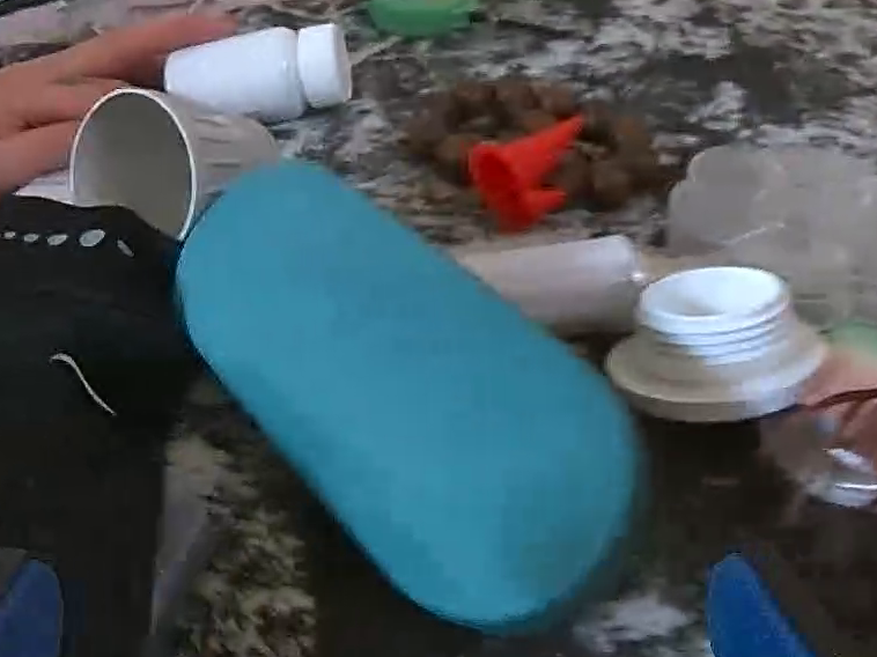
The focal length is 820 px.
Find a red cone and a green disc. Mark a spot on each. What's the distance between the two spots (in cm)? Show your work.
Red cone: pixel (524, 168), depth ≈ 27.9 cm
Green disc: pixel (420, 6), depth ≈ 43.1 cm
Offset across the image ≈ 12.0 cm
Depth offset = 43.1 − 27.9 = 15.2 cm
Distance = √(offset across the image² + depth offset²) = √(12.0² + 15.2²) = 19.4 cm
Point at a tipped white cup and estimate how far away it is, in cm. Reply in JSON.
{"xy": [148, 162], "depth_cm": 26.0}
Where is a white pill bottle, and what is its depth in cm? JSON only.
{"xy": [264, 69], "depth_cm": 34.7}
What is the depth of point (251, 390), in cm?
19.5
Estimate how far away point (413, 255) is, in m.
0.197
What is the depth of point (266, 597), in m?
0.179
